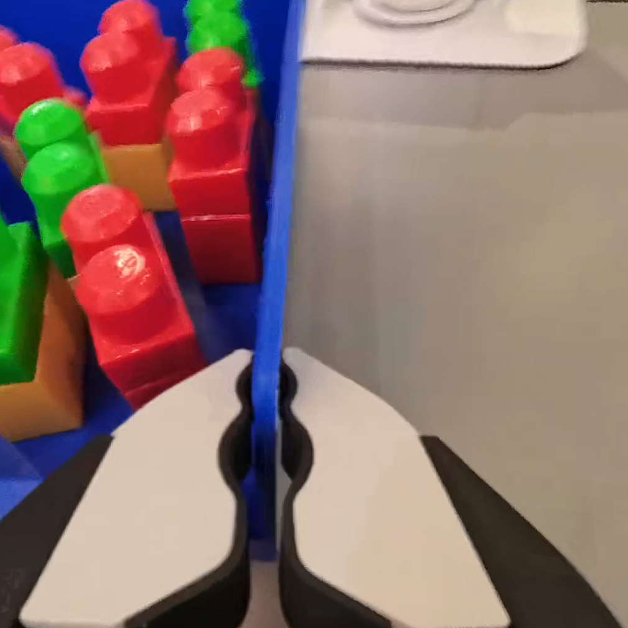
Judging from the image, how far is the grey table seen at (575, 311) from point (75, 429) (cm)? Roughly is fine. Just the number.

22

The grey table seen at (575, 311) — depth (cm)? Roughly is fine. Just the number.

23

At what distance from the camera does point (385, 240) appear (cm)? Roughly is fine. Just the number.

27

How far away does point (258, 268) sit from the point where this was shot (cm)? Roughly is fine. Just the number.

24

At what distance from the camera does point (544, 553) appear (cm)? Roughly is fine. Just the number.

7

